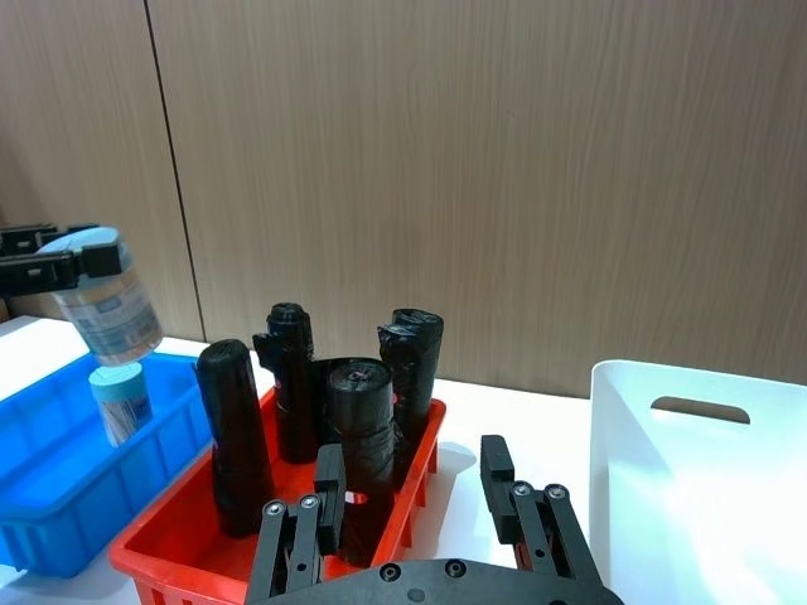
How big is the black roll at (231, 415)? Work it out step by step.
Real span ≈ 16.2 cm
Edge pixels: (221, 340), (249, 534)
Span in the image = sqrt((249 - 221)^2 + (534 - 340)^2) = 196 px
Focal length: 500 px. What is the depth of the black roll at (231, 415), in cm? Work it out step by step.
Depth = focal length * real span / span in the image = 500 * 16.2 / 196 = 41.3 cm
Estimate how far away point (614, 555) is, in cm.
39.3
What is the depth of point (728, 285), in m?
0.510
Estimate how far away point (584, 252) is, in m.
0.545
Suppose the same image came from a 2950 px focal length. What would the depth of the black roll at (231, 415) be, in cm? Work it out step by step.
Depth = focal length * real span / span in the image = 2950 * 16.2 / 196 = 243.8 cm
